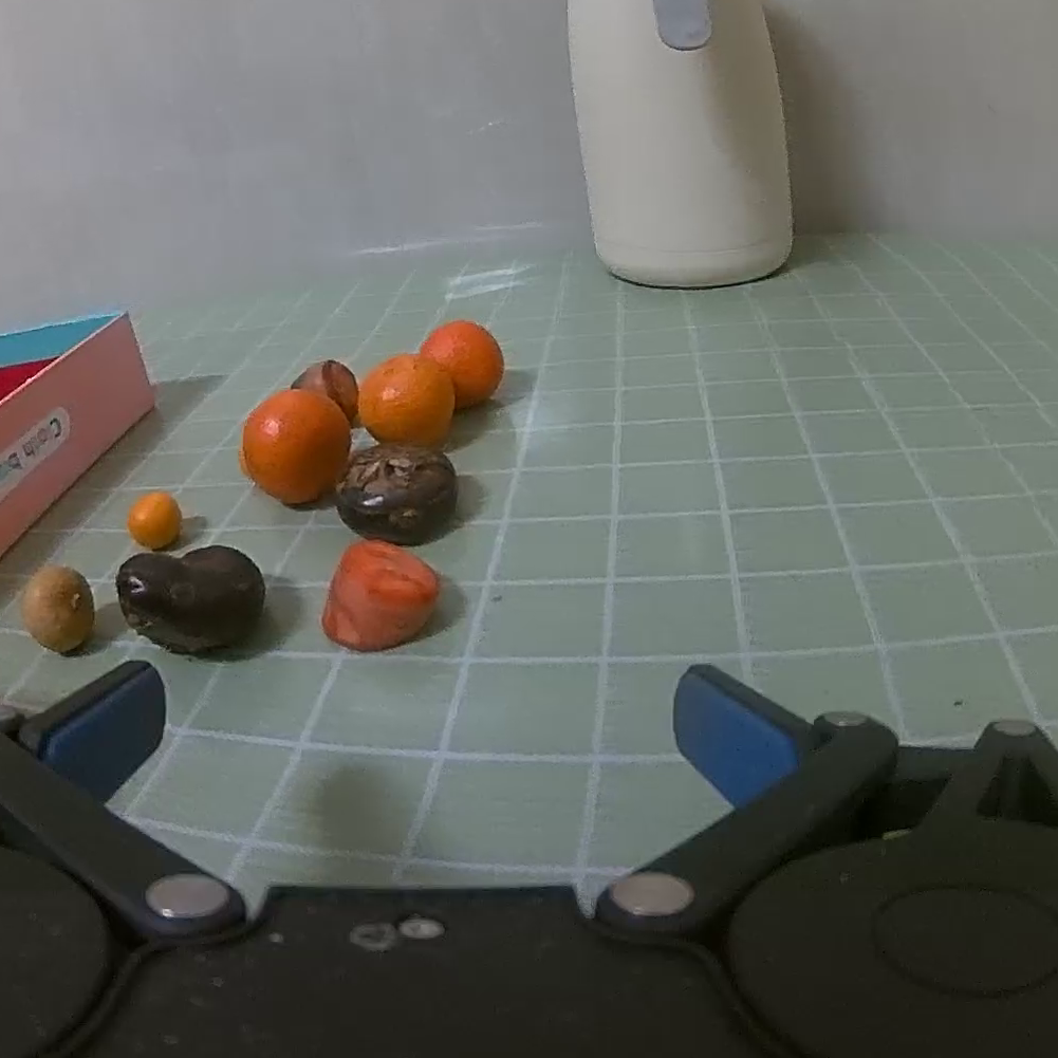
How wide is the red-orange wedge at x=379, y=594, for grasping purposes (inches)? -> 1.2 inches
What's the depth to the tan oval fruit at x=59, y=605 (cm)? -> 23.4 centimetres
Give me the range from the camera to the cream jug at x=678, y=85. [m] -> 0.370 metres
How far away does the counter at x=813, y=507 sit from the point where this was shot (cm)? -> 23.5 centimetres
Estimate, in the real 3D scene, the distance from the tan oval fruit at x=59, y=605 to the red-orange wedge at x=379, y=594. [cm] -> 10.8 centimetres
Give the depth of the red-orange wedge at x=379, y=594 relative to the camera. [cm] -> 21.3 centimetres
